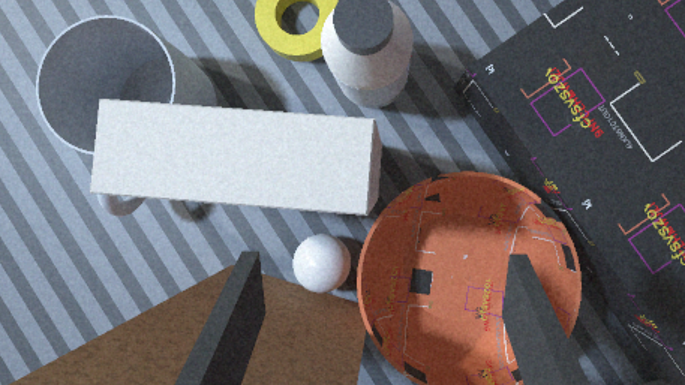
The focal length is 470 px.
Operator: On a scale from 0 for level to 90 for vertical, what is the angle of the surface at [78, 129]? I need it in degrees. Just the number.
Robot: 88
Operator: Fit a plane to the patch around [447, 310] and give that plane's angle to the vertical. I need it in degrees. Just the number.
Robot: 89
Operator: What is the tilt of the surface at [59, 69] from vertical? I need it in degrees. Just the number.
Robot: 1
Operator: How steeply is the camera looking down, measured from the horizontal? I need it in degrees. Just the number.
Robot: 84
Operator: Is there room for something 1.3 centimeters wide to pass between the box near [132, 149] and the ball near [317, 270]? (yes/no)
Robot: Yes
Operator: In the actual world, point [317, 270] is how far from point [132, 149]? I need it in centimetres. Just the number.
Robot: 14.8
